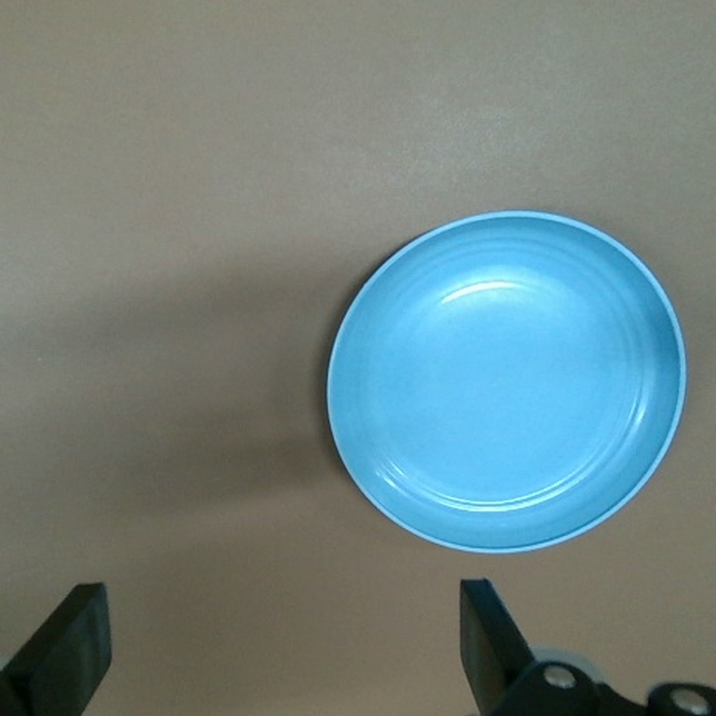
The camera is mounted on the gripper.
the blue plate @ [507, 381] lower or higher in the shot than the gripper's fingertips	higher
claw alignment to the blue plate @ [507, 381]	right by 12.0 cm, up by 3.3 cm
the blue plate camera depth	35.1 cm
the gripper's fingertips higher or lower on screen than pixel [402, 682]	higher
